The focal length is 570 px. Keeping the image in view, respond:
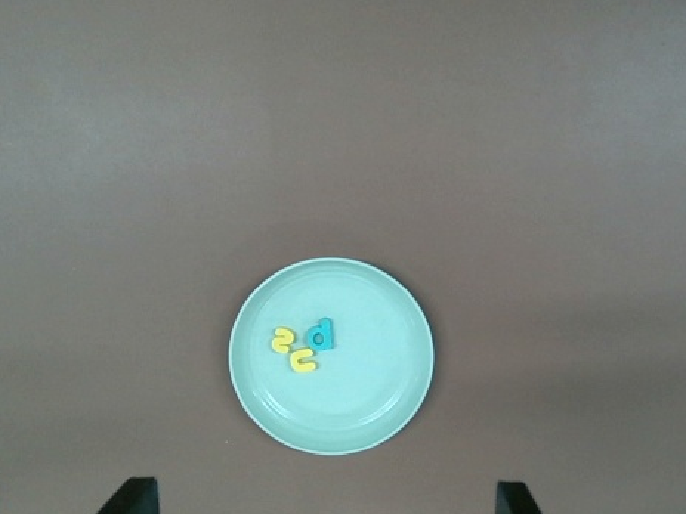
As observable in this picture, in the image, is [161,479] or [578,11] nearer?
[578,11]

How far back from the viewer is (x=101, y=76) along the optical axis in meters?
0.56

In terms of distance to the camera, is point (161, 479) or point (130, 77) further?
point (161, 479)

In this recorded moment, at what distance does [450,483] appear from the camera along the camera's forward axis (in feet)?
1.93

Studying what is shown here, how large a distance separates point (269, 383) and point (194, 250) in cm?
15.2

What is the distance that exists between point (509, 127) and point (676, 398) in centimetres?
33.0

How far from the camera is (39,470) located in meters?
0.60

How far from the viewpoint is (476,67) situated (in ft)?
1.77

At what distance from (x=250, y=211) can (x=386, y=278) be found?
14.7 cm

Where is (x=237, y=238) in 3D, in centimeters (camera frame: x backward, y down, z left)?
(-56.8, -1.8, 10.3)

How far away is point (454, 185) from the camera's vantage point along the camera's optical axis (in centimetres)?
55.4

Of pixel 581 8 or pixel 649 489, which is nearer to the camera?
pixel 581 8

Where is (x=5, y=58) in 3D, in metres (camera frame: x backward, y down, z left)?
(-0.556, -0.186, 0.315)

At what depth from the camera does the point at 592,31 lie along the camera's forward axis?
0.53m

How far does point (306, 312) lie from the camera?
1.863 ft

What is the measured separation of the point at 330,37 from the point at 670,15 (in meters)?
0.32

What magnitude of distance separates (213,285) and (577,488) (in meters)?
0.44

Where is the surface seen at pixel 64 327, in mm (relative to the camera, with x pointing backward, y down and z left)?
(-585, 71, 281)

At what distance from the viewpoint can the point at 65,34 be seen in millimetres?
552

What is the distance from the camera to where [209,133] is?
1.828 ft

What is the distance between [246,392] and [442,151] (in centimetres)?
30.4
